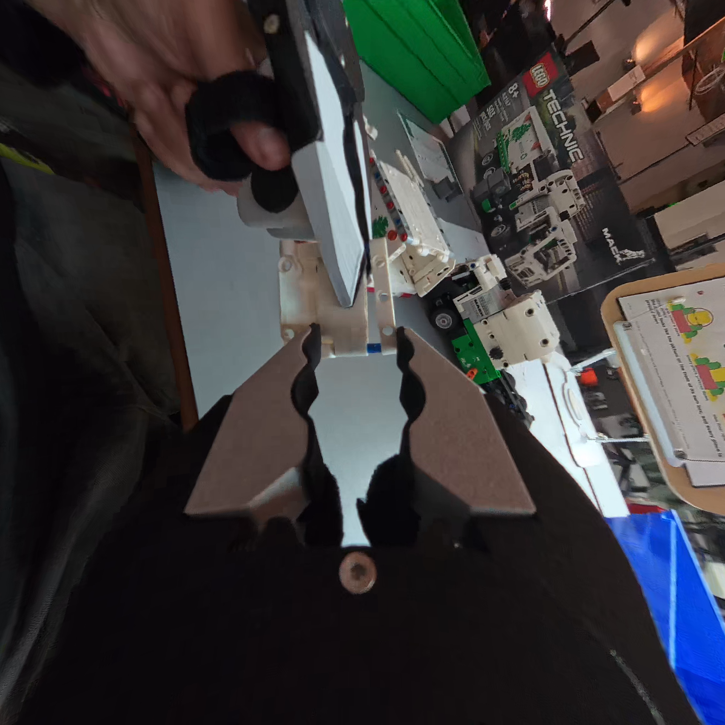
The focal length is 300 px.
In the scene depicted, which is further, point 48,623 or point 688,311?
point 688,311

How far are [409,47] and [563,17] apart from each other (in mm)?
7171

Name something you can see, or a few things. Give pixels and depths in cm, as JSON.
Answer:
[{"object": "partly built truck", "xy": [506, 321], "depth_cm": 29.8}, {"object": "green bin", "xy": [415, 51], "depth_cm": 44.2}, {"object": "set box", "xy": [549, 157], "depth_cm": 47.5}, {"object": "white assembly", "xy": [345, 333], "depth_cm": 14.7}]

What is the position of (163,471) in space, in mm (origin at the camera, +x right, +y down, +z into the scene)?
(-46, 25, 70)

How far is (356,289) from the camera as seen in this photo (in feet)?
0.469

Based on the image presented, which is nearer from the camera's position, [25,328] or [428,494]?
[428,494]

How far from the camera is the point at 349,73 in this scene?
0.153m

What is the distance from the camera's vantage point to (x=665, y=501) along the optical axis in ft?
9.157

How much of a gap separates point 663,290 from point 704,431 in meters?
0.214

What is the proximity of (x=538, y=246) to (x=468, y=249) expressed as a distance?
127 millimetres

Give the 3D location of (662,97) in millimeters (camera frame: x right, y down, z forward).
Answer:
(4703, -4153, 4762)

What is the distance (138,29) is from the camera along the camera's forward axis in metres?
0.131

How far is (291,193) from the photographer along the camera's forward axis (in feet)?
0.445

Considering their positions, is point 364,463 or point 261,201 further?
point 364,463

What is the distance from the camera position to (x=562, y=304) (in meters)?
1.351

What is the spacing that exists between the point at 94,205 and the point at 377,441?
31.2cm

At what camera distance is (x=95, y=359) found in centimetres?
22.8

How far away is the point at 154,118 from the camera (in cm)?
15.2
